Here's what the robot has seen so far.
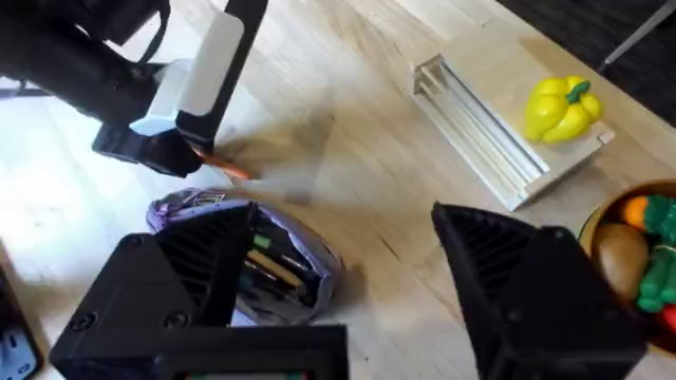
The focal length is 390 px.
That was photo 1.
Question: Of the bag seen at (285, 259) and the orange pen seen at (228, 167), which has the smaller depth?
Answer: the bag

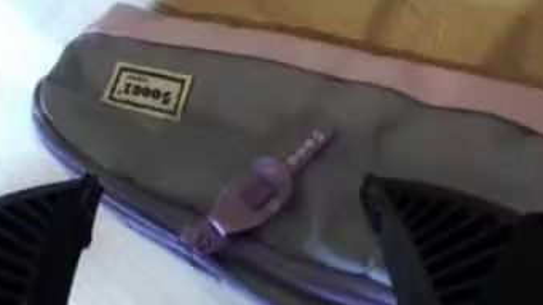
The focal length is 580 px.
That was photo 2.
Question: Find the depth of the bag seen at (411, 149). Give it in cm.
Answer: 22.2 centimetres

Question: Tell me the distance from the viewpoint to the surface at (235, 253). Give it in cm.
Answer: 20.6 centimetres

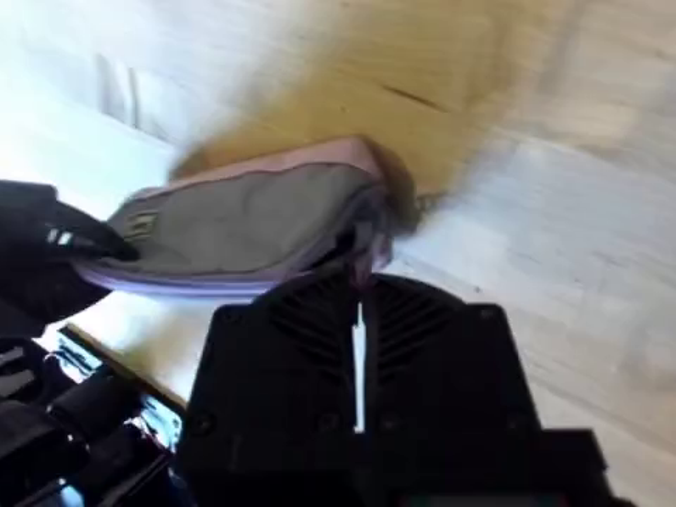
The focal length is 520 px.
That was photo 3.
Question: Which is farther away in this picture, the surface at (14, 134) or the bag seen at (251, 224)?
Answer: the surface at (14, 134)

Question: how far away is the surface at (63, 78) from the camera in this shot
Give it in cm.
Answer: 42.4 centimetres

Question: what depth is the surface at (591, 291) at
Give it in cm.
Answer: 26.3 centimetres

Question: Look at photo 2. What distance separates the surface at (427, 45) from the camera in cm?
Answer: 24.9 centimetres

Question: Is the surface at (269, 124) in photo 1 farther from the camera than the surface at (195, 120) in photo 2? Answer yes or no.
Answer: yes

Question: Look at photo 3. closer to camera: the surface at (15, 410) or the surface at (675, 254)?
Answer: the surface at (675, 254)

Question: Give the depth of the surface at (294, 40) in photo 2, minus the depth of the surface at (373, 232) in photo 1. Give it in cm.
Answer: -18.1 centimetres

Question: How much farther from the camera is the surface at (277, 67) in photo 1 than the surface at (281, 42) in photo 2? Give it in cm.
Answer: 27.0 centimetres

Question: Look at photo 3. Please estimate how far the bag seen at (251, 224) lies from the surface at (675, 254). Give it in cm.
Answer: 21.4 centimetres

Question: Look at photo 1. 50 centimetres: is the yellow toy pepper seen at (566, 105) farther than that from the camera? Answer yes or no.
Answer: no

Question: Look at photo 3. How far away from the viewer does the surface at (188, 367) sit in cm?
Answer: 50.4 centimetres

